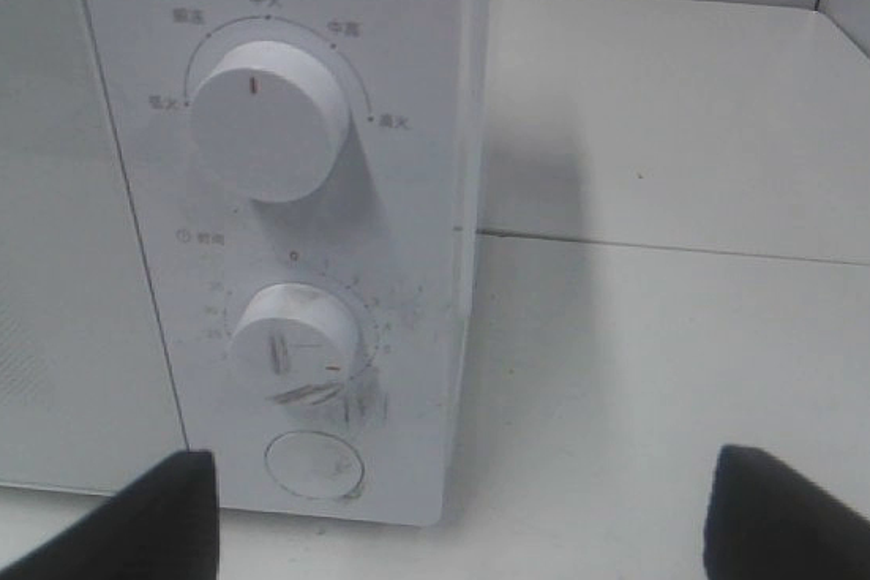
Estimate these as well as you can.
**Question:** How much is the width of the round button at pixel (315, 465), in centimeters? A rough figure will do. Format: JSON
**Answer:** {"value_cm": 3}

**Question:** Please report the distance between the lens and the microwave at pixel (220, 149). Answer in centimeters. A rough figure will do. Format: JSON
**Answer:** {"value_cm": 20}

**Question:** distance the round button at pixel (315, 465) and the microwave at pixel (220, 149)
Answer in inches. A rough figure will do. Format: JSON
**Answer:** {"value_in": 5}

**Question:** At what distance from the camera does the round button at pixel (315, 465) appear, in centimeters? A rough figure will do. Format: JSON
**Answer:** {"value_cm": 28}

